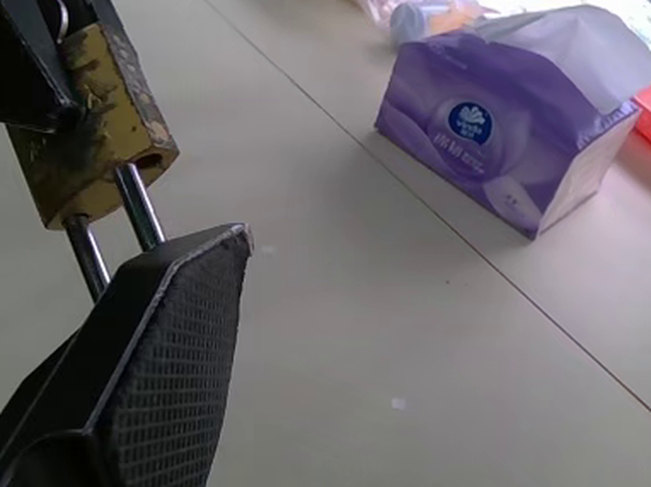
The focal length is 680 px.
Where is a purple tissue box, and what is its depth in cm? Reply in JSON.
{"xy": [508, 123], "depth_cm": 32.4}
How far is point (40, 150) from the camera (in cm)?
12.1
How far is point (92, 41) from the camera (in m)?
0.126
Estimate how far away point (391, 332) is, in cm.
28.3
